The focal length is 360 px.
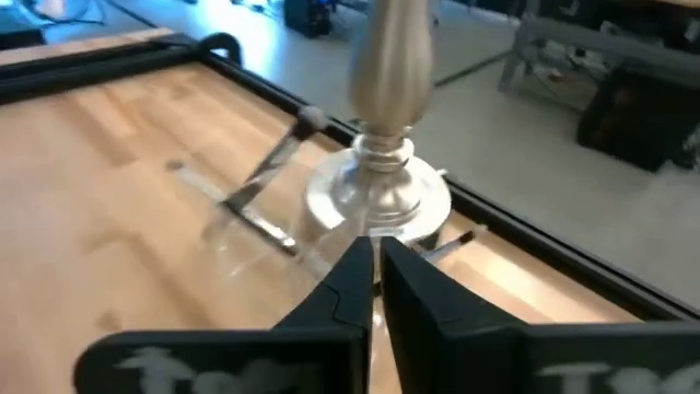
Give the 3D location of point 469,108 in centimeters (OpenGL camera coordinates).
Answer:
(84.0, 58.3, -243.9)

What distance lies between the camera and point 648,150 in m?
2.01

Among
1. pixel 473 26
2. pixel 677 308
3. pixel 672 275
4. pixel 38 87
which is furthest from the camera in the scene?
pixel 473 26

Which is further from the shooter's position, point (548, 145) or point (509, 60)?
point (509, 60)

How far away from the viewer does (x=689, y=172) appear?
2.08 metres

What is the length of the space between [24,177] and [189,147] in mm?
148

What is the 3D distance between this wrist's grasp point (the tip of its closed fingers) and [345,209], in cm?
17.8

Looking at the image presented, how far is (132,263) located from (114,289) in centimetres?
2.4

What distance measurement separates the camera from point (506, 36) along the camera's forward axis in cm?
382.8

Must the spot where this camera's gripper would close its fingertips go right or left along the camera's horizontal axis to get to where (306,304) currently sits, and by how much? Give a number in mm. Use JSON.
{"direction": "left", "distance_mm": 18}

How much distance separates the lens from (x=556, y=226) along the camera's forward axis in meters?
1.62

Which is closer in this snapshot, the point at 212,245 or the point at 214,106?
the point at 212,245

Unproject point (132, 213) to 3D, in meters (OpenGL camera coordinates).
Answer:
(-0.189, -0.018, -0.309)

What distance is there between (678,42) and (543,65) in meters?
0.78

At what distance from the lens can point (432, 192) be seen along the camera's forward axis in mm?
307

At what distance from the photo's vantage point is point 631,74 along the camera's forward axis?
1.91m

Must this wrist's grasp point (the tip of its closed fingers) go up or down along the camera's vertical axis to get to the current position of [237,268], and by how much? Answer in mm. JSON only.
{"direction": "down", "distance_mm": 40}

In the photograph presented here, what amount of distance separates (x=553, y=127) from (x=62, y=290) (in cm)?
265.6

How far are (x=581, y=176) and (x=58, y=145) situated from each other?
87.94 inches

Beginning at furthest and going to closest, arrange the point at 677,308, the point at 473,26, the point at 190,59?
1. the point at 473,26
2. the point at 190,59
3. the point at 677,308

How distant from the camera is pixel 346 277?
76 mm

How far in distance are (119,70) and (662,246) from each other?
2.11 m

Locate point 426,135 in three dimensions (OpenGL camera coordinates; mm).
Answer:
(464, 347, -2110)

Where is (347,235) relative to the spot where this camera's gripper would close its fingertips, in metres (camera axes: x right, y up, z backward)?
(-0.011, -0.014, -0.163)

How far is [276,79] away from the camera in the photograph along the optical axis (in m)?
2.43

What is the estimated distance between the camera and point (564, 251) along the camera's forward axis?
300 millimetres

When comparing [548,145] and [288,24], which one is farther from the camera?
[288,24]
